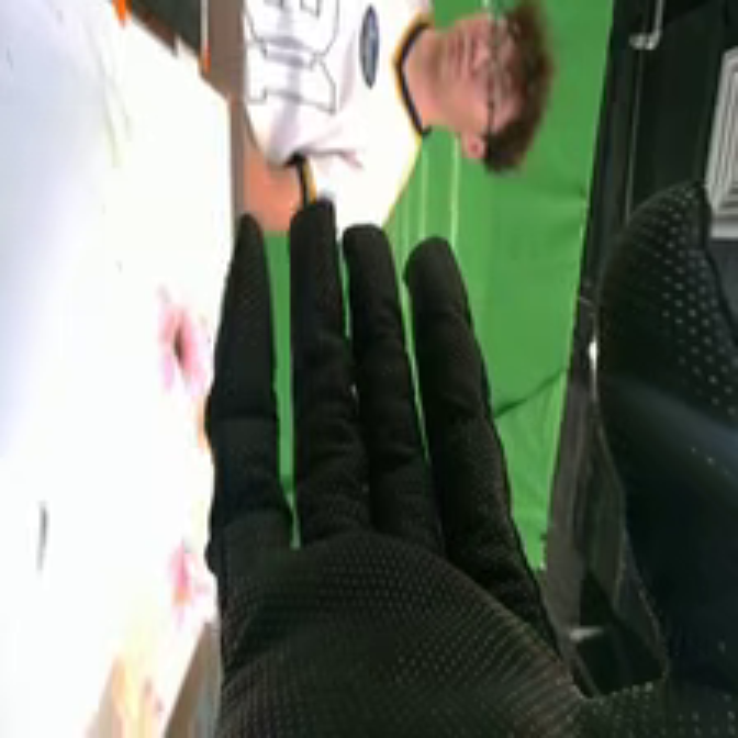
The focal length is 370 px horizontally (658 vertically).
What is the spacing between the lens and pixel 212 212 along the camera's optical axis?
0.36 m

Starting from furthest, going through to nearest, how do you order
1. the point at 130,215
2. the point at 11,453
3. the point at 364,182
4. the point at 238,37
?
the point at 364,182 → the point at 238,37 → the point at 130,215 → the point at 11,453

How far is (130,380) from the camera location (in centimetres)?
23.5

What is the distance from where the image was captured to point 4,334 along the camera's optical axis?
0.506ft

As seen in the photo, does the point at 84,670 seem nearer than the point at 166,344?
Yes

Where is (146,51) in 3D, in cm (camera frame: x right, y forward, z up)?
(-15.2, 24.8, 11.9)

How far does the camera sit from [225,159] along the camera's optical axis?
394 millimetres

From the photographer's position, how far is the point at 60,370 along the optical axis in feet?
0.60

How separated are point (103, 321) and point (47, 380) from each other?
0.04 meters

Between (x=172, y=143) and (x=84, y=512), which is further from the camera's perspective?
(x=172, y=143)

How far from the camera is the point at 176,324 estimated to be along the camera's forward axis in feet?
0.96

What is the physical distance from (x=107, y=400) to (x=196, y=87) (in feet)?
0.60

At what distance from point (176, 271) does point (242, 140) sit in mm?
187

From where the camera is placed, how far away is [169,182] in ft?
0.92

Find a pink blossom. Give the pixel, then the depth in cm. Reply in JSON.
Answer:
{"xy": [182, 347], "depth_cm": 30.4}

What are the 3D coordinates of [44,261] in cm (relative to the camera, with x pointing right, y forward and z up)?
(-15.3, 17.2, 2.7)

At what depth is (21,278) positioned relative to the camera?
0.16 meters

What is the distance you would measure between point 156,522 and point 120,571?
0.128ft
